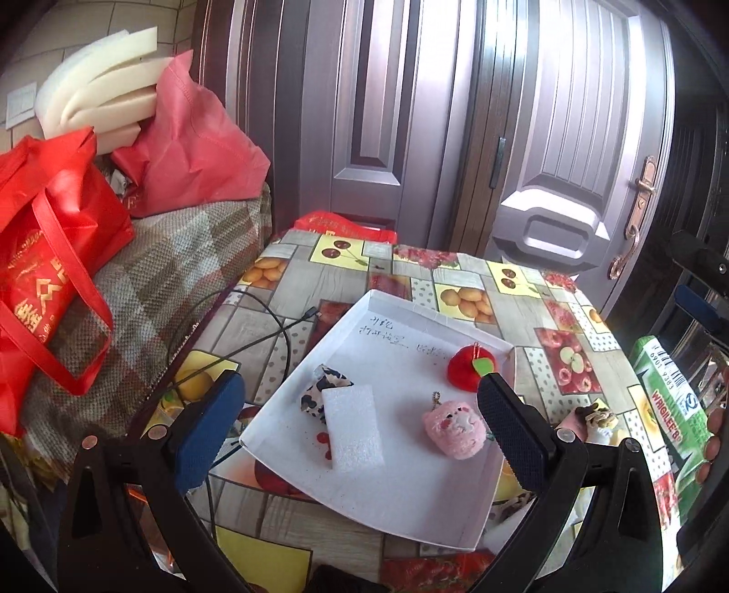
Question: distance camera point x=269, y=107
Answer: 566 millimetres

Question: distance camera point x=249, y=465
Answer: 247 millimetres

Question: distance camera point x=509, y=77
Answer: 462 millimetres

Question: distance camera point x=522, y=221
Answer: 805 millimetres

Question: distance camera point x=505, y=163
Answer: 602 millimetres

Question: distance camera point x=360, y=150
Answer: 773 millimetres

